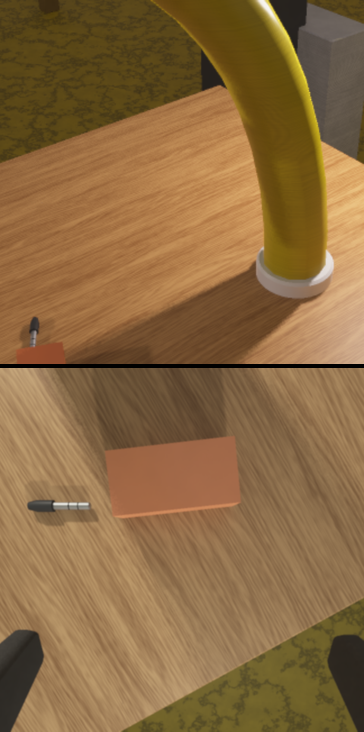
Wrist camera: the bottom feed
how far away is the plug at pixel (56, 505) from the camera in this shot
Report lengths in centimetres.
24
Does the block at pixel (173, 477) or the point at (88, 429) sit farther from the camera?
point at (88, 429)
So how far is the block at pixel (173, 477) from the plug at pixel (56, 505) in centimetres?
10
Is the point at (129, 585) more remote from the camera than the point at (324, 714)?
No.
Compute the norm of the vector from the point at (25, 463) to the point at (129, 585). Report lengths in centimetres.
13
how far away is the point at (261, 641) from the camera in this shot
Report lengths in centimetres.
26
